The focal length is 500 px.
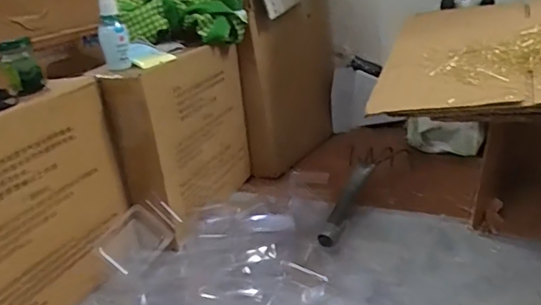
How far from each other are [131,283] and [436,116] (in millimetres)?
442

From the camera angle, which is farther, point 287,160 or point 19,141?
point 287,160

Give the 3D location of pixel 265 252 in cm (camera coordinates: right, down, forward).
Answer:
(-0.6, 12.8, 64.4)

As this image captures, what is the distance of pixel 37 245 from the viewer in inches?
22.96

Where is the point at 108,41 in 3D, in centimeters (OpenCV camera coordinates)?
(-22.3, -15.4, 67.9)

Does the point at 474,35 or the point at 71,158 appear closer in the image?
the point at 71,158

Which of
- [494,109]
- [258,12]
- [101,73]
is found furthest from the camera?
[258,12]

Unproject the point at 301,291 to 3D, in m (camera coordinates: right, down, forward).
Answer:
(0.037, 0.166, 0.601)

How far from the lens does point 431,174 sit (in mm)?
929

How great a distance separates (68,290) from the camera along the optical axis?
2.084 ft

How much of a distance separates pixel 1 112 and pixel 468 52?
0.574 meters

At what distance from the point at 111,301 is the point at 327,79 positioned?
675 millimetres

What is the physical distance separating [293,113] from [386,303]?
0.490m

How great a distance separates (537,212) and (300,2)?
56.5 cm

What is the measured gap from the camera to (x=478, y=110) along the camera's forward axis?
1.768ft

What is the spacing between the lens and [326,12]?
3.694 ft

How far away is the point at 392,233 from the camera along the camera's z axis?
0.703m

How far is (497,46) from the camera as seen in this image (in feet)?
2.134

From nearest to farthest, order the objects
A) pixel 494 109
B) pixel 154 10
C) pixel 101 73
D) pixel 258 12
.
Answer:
1. pixel 494 109
2. pixel 101 73
3. pixel 154 10
4. pixel 258 12

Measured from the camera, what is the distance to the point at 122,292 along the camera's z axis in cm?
65.7

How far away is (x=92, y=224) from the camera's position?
66.5 cm

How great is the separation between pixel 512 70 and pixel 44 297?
24.31 inches

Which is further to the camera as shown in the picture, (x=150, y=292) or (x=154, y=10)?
(x=154, y=10)
